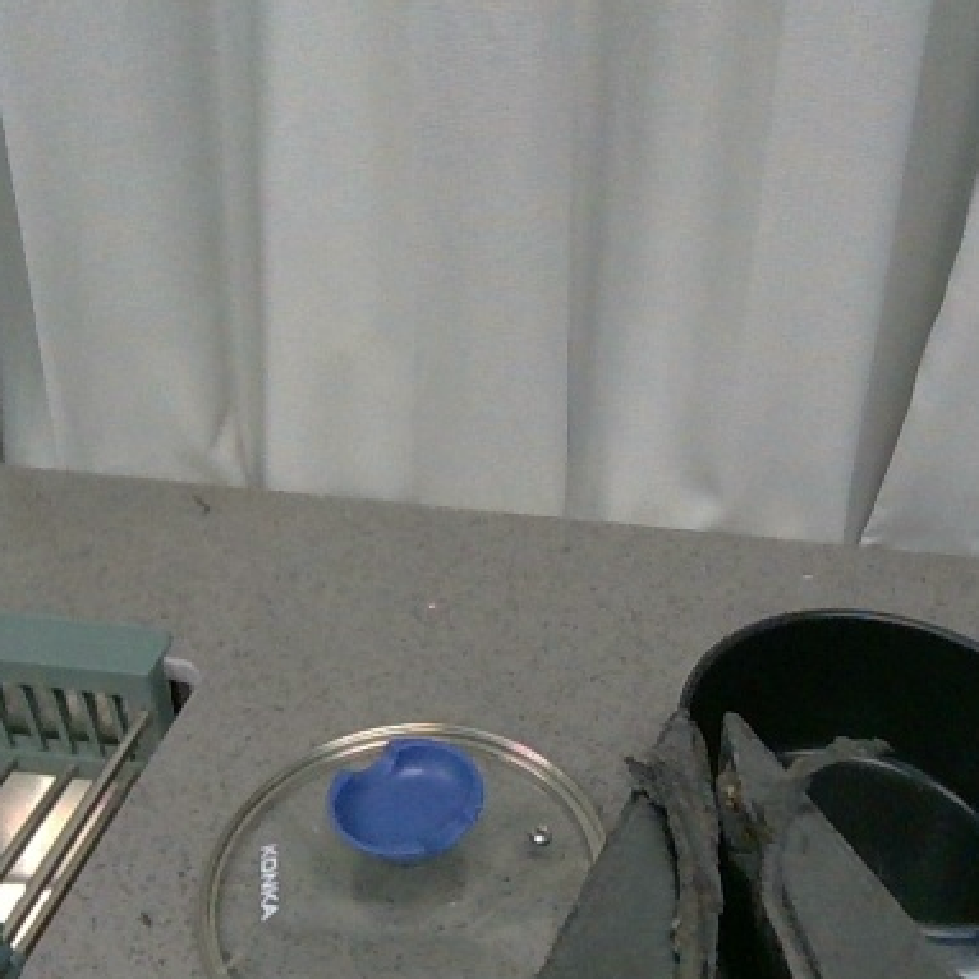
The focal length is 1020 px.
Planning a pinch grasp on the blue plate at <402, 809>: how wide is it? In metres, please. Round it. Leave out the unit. 0.06
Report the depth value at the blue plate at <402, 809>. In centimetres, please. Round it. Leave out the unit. 41
